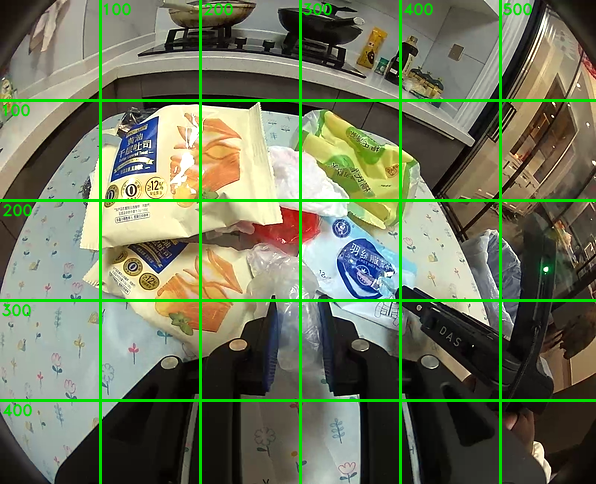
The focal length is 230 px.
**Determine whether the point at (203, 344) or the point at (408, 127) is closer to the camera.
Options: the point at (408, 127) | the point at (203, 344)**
the point at (203, 344)

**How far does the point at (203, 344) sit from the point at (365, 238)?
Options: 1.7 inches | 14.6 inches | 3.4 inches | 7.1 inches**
7.1 inches

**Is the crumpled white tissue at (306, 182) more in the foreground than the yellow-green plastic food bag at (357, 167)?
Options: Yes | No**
Yes

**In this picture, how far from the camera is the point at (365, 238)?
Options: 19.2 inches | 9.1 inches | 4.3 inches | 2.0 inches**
9.1 inches

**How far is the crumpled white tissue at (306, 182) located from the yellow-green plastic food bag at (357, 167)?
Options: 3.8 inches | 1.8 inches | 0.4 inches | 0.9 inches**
3.8 inches

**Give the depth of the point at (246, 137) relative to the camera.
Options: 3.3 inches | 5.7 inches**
5.7 inches

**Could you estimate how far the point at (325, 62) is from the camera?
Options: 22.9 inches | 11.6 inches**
22.9 inches

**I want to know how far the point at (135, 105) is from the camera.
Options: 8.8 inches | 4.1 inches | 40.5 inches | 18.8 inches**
18.8 inches

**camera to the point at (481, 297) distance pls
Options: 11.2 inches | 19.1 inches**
11.2 inches

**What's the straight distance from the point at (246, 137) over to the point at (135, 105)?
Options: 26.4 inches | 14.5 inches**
26.4 inches

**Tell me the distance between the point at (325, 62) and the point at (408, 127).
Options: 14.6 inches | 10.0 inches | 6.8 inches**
14.6 inches

